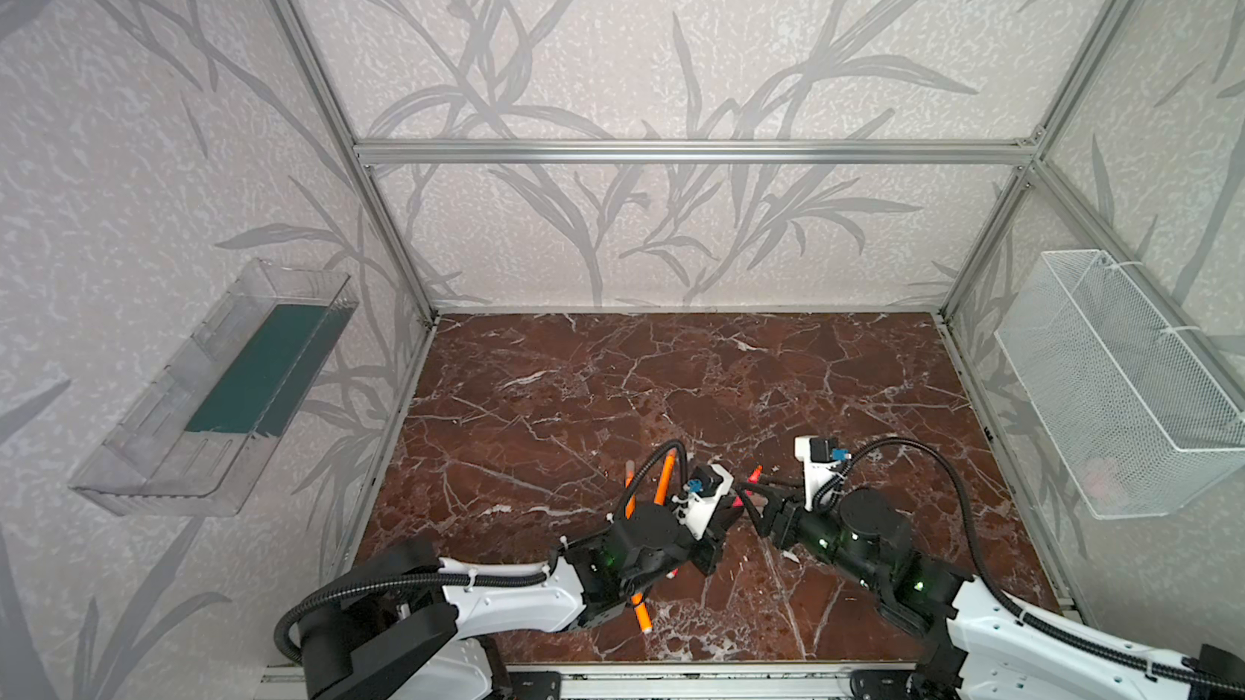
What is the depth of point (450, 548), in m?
0.893
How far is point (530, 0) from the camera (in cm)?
80.6
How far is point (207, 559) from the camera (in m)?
0.690
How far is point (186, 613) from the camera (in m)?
0.657
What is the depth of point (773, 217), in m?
1.105
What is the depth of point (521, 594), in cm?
53.0
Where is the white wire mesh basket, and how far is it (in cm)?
(1138, 418), 64.0 cm
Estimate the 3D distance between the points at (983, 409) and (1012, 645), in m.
0.701
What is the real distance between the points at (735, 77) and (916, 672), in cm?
89.6
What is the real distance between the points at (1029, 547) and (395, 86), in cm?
128.4
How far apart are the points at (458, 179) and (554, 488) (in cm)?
59.9
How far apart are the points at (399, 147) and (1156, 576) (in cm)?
134.5
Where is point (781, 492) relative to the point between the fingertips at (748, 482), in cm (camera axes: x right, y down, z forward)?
2.9, -0.7, -8.3
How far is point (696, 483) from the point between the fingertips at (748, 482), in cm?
13.8
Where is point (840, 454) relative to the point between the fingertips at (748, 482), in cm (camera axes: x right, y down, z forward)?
9.9, -5.7, -9.8
